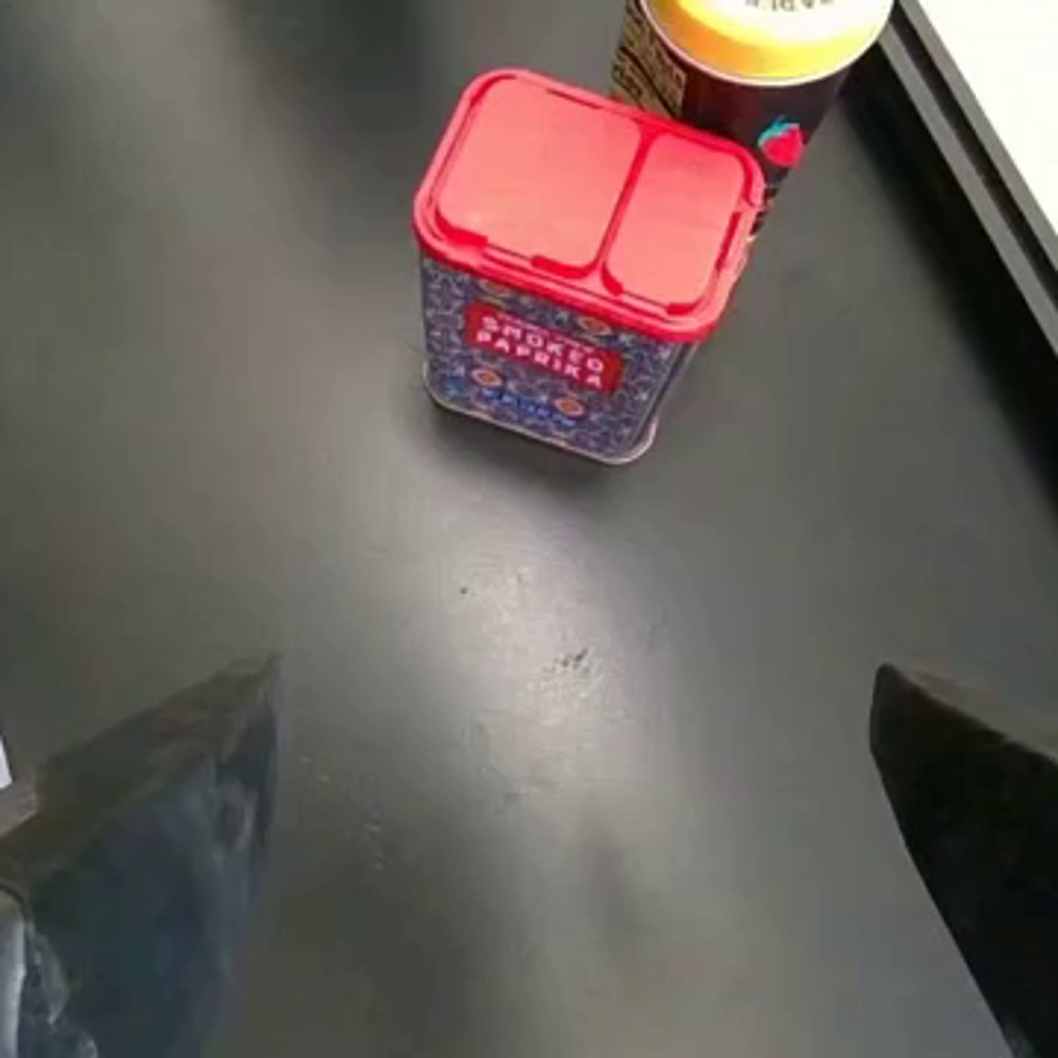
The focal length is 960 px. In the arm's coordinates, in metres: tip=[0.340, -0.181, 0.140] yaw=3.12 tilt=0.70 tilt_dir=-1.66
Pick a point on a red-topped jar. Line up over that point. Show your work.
Red-topped jar: at (589, 204)
Where the gripper would land: (504, 791)
Error right in the picture ≈ 0.011 m
Error up in the picture ≈ 0.107 m
Picture right, in the arm's axes = (cos(yaw), sin(yaw)) = (cos(3.12), sin(3.12)) = (-1.000, 0.022)
Picture up, in the arm's axes = (-sin(yaw), cos(yaw)) = (-0.022, -1.000)
Move = error right × picture right + error up × picture up = 0.011 × (-1.000, 0.022) + 0.107 × (-0.022, -1.000) = (-0.013, -0.107) m
Target = tip + move = (0.340, -0.181) + (-0.013, -0.107) = (0.327, -0.288) m
Distance to move = √((-0.013)² + (-0.107)²) = 0.108 m
Lined up to begin with (within 0.02 m)? 0.108 ≥ 0.02, so no
